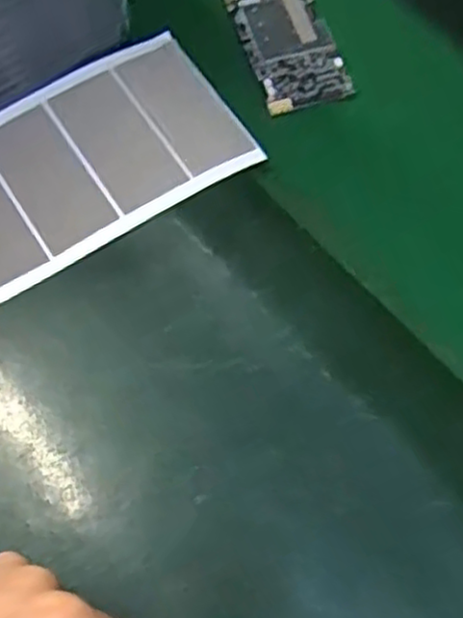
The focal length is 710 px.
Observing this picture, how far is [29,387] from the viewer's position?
291mm

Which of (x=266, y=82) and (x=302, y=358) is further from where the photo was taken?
(x=266, y=82)

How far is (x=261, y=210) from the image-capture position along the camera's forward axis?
1.100 ft

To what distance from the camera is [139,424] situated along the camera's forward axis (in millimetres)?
283

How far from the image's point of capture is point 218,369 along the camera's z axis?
0.292 m

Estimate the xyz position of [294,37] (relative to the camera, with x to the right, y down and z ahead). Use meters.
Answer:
(0.030, -0.133, 0.388)

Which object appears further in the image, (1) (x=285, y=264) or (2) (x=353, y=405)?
(1) (x=285, y=264)

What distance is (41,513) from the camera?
0.267 meters

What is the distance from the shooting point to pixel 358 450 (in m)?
0.284

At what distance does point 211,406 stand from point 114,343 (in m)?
0.050

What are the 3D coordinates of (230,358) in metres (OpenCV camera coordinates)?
(-0.001, 0.021, 0.295)

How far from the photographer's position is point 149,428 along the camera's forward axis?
0.927 feet

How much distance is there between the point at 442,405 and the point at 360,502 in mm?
60

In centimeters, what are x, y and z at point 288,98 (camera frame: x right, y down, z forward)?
(2.7, -9.9, 37.0)

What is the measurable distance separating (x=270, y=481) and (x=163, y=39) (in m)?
0.227

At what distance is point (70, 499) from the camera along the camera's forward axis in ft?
0.887

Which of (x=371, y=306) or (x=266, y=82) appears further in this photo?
(x=266, y=82)

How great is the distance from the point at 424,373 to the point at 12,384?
176 millimetres

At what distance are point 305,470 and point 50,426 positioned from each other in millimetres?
105

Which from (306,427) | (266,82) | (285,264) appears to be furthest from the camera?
(266,82)

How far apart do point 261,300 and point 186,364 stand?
45mm

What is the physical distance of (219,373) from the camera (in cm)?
29.1

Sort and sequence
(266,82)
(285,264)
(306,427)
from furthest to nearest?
1. (266,82)
2. (285,264)
3. (306,427)
